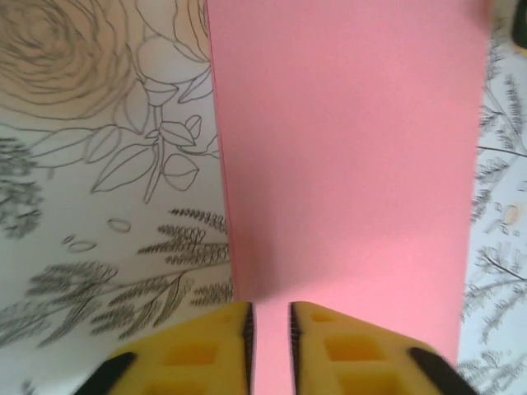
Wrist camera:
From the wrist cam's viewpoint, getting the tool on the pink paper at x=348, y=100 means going up.
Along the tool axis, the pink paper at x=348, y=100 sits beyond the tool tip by 0.031 m.
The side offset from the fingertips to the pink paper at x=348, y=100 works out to 0.023 m right.
